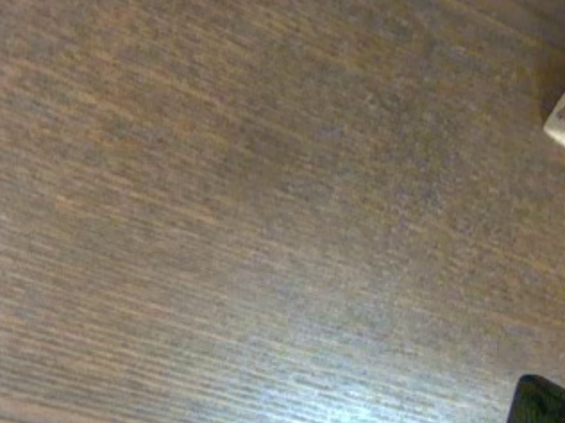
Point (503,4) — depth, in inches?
6.2

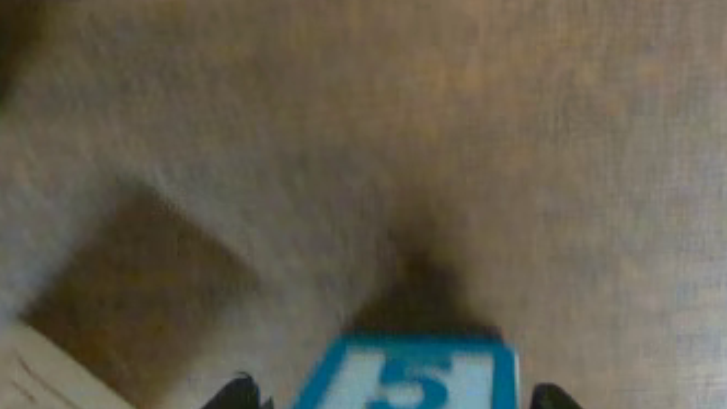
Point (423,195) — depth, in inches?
4.4

